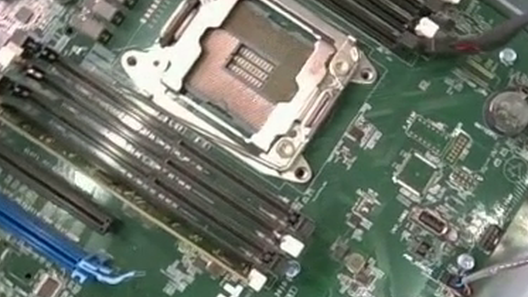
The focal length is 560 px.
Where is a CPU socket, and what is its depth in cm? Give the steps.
Location: (245, 64)
Edge pixels: (172, 16), (325, 118)
Size in pixels = √((325 − 172)² + (118 − 16)²) = 184 px
Actual size ≈ 8.5 cm
Distance = focal length × actual size ÷ size in pixels = 560 × 8.5 ÷ 184 = 25.9 cm
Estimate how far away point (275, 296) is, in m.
0.26
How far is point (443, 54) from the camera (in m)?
0.26
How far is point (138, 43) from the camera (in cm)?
26.0
